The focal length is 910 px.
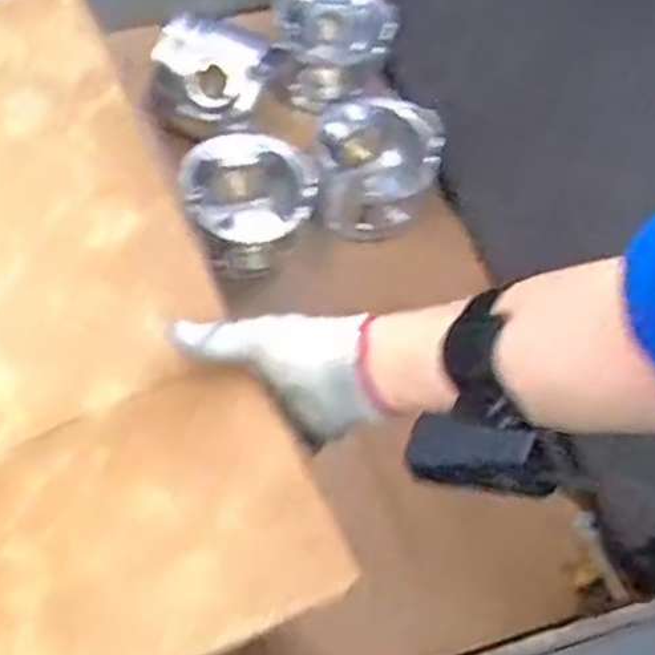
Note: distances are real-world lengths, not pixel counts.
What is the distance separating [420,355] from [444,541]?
0.353 meters

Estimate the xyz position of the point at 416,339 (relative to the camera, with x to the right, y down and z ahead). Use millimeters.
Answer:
(48, 6, 518)

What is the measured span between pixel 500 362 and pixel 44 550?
265mm

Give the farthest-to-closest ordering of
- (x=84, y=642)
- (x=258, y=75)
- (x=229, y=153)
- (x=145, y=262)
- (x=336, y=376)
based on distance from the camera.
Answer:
(x=258, y=75)
(x=229, y=153)
(x=145, y=262)
(x=336, y=376)
(x=84, y=642)

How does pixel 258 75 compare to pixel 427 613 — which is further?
pixel 258 75

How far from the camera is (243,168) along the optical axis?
800mm

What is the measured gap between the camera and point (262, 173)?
0.800 m

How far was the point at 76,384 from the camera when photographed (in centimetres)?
58.2

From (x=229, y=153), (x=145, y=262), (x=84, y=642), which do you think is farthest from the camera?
(x=229, y=153)

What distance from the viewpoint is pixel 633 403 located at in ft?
1.426

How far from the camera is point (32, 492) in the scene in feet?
1.729

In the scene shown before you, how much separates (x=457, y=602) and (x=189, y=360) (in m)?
0.371

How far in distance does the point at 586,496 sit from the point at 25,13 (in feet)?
2.050

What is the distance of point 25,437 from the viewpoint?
0.580 m

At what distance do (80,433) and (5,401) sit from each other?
71mm

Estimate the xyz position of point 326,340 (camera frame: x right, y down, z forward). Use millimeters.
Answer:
(-2, 7, 551)

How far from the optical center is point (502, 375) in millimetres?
472

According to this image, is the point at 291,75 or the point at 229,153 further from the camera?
the point at 291,75

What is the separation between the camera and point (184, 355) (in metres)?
0.573

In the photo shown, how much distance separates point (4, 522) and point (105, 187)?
267 mm

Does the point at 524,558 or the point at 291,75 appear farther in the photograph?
the point at 291,75

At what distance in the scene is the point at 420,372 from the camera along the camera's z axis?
51.9 cm

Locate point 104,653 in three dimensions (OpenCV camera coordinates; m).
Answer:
(-0.109, 0.157, 0.436)
